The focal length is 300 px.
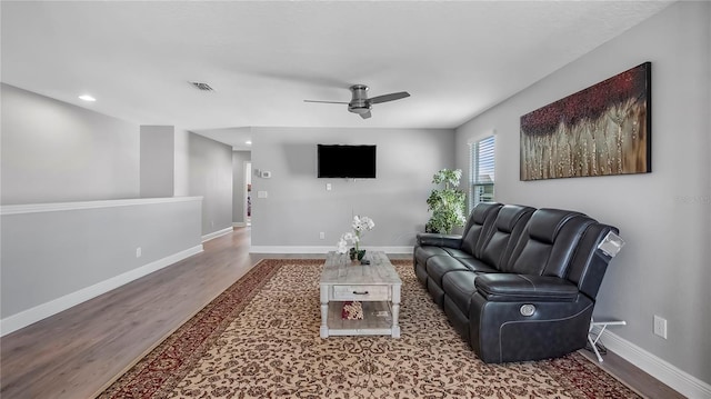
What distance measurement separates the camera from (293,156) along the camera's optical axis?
18.6ft

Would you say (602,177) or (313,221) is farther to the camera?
(313,221)

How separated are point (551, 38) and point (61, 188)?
5728 mm

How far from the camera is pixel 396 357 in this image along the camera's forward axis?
2.19 m

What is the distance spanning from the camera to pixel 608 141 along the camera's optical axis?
2.33 meters

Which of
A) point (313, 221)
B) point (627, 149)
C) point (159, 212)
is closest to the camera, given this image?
point (627, 149)

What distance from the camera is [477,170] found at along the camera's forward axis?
5.00 metres

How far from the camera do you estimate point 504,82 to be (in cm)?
327

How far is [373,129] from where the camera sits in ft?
18.6

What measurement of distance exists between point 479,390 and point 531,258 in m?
1.19

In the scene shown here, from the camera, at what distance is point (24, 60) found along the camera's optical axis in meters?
2.68

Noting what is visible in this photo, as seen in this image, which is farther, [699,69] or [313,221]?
[313,221]

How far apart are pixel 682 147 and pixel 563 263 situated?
0.99 metres

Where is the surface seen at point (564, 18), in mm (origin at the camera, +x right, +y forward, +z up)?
(1433, 2037, 1239)

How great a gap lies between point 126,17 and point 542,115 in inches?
146

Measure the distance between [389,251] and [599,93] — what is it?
406 cm

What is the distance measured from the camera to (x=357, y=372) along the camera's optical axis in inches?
79.0

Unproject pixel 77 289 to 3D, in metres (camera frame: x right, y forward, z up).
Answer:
(-2.99, 3.20, -0.97)

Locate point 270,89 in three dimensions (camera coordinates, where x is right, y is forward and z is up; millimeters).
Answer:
(-996, 3488, 1289)

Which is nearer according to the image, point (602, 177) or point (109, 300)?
point (602, 177)

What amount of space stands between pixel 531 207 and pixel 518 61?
1.45 meters

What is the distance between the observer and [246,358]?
2160 mm

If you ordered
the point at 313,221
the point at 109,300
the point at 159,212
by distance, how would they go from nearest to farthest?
the point at 109,300 → the point at 159,212 → the point at 313,221
